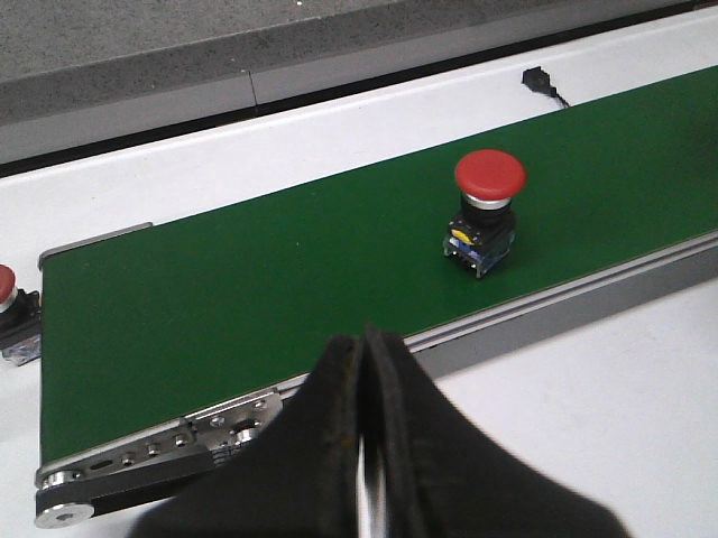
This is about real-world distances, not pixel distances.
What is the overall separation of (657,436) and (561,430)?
0.059 metres

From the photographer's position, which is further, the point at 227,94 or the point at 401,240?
the point at 227,94

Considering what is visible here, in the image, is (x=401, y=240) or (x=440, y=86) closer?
(x=401, y=240)

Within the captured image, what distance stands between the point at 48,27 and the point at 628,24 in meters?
0.627

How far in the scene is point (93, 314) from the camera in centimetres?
34.8

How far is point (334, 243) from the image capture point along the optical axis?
1.232 feet

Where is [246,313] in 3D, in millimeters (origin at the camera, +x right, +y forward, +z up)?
(-71, 343, -43)

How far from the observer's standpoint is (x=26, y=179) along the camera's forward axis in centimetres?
52.7

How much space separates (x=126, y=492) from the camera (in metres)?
0.289

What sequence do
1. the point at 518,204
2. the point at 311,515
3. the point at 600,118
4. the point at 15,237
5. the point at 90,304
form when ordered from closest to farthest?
1. the point at 311,515
2. the point at 90,304
3. the point at 518,204
4. the point at 600,118
5. the point at 15,237

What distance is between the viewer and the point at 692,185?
391mm

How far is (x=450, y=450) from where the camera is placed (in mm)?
70

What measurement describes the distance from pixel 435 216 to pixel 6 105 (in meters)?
0.390

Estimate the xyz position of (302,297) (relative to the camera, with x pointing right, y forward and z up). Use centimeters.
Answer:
(-3.7, 34.9, -3.4)

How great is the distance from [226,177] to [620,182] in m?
0.336

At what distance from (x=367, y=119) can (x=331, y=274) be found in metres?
0.252

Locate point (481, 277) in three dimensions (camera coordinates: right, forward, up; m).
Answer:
(0.077, 0.350, -0.021)

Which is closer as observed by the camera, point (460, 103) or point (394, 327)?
point (394, 327)

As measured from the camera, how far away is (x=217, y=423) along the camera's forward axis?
309 millimetres

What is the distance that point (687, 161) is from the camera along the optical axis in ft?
1.334

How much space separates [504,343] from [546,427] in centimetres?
6.3

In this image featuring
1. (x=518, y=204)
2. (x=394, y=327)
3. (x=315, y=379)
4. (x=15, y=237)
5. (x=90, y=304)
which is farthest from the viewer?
(x=15, y=237)

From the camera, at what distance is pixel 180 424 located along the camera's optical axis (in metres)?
0.298
